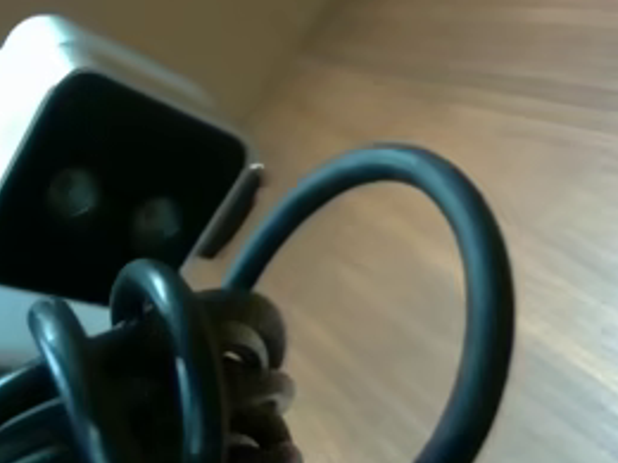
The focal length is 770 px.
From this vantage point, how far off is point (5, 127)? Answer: 125 mm
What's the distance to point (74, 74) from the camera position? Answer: 121 mm
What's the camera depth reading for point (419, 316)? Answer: 465 mm
